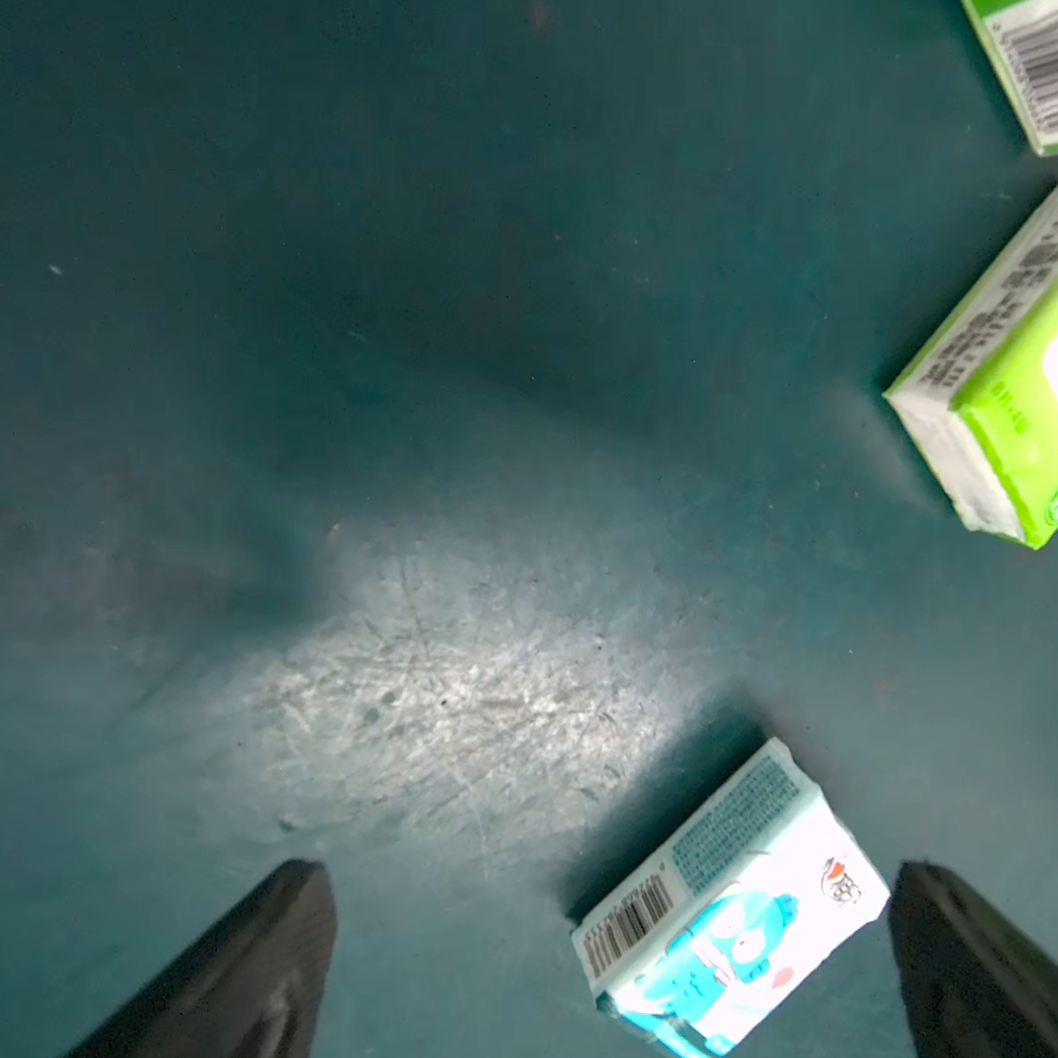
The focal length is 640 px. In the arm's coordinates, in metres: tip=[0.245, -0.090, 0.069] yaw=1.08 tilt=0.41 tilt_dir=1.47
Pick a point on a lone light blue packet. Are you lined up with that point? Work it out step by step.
Lone light blue packet: at (727, 906)
Where the gripper would land: (520, 699)
Error right in the picture ≈ 0.042 m
Error up in the picture ≈ -0.049 m
Picture right, in the arm's axes = (cos(yaw), sin(yaw)) = (cos(1.08), sin(1.08)) = (0.471, 0.882)
Picture up, in the arm's axes = (-sin(yaw), cos(yaw)) = (-0.882, 0.471)
Move = error right × picture right + error up × picture up = 0.042 × (0.471, 0.882) + (-0.049) × (-0.882, 0.471) = (0.063, 0.014) m
New position = tip + move = (0.245, -0.090) + (0.063, 0.014) = (0.308, -0.076) m
Length of the move = √(0.063² + 0.014²) = 0.065 m
Lined up (within 0.02 m)? 0.065 ≥ 0.02, so no
